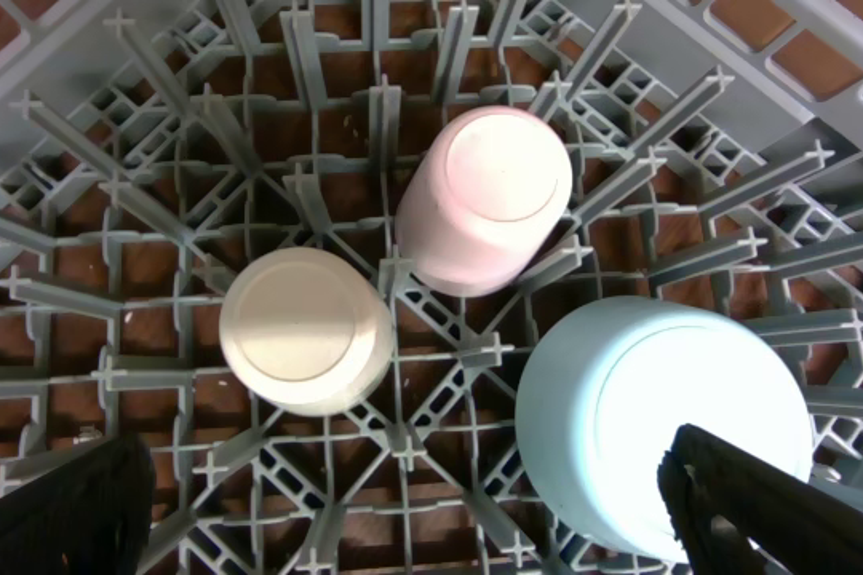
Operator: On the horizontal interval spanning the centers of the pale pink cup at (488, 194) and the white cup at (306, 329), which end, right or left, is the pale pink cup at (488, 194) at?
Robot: right
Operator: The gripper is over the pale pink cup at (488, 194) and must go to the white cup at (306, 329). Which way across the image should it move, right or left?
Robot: left
